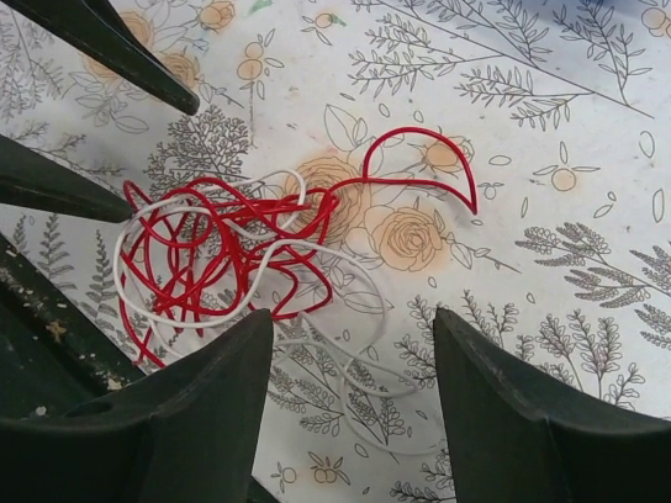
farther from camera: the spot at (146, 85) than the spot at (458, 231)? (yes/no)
no

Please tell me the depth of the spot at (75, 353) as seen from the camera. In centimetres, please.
around 24.6 cm

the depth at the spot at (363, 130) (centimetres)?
around 21.2 cm

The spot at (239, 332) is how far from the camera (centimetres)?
around 12.2 cm

